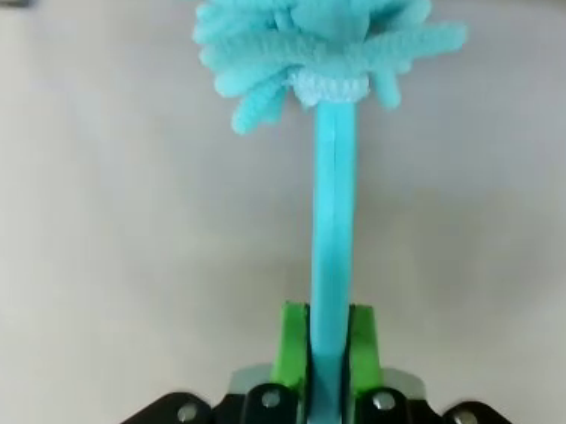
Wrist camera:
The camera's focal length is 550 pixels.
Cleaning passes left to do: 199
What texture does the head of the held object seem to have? Fluffy, with fuzzy finger-like strands
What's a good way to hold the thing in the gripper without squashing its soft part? Grip it by the handle
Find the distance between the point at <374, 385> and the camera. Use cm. 10.8
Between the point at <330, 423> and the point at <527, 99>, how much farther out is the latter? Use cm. 5.2
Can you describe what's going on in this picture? A gripper with green and black fingers is holding a light blue duster by its straight handle. The duster's fluffy head points away from the gripper, toward the top of the picture. Behind it is a plain, pale grey surface.
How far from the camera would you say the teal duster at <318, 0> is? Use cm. 11.2
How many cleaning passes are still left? 199 passes
